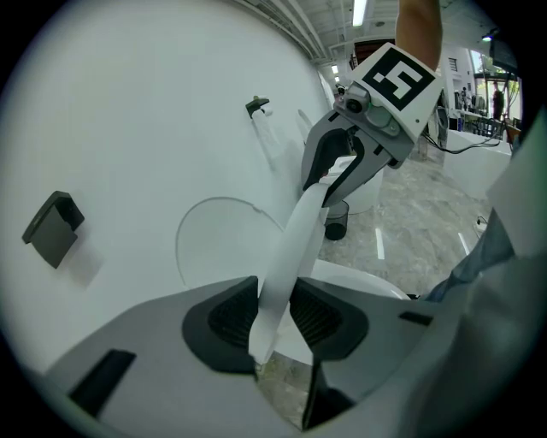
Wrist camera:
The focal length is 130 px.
measured depth of the spot at (162, 257) (centimetres) = 38
depth to the spot at (209, 193) (centimetres) = 54
foreground pick, the spot at (341, 150) vs the spot at (207, 164) = spot at (341, 150)
